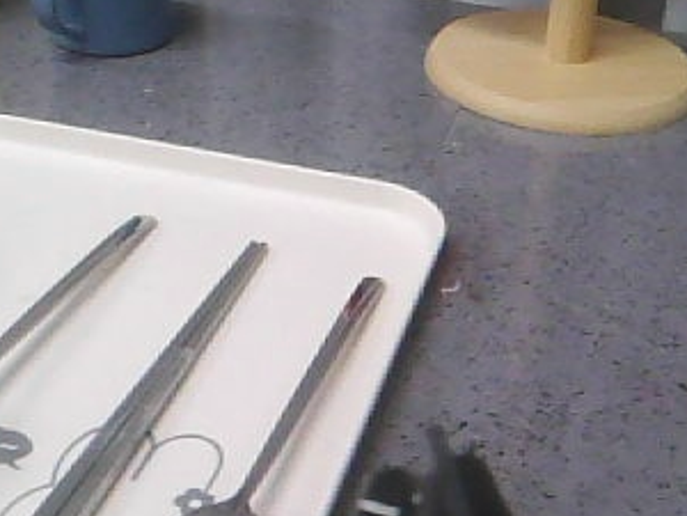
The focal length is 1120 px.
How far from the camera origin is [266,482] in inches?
13.49

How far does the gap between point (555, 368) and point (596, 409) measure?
0.94 inches

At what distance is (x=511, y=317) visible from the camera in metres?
0.418

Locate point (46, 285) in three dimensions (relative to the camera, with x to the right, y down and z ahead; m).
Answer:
(-0.109, 0.010, 0.424)

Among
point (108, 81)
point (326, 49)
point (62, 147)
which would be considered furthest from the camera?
point (326, 49)

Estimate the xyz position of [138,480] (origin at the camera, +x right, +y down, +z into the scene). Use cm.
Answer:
(-6.1, 6.6, 34.3)

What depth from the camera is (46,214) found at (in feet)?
1.524

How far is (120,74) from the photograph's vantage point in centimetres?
58.8

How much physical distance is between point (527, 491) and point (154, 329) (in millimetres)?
145

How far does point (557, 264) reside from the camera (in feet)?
1.477

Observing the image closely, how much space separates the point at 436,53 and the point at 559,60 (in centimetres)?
6.7

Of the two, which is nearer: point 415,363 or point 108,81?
point 415,363

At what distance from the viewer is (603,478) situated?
347 mm

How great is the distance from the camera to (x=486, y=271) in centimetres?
44.4

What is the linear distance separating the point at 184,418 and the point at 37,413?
0.046 metres

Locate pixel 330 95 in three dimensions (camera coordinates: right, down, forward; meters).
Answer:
(-0.006, -0.084, 0.580)

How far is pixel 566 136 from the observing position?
55.0cm

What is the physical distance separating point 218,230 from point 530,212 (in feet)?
0.440

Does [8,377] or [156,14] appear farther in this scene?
[156,14]

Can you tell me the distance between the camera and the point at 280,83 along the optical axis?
0.589 metres

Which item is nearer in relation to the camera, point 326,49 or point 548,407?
point 548,407

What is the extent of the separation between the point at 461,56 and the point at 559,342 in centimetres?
23.7

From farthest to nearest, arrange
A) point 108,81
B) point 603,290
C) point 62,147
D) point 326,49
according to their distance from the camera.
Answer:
1. point 326,49
2. point 108,81
3. point 62,147
4. point 603,290
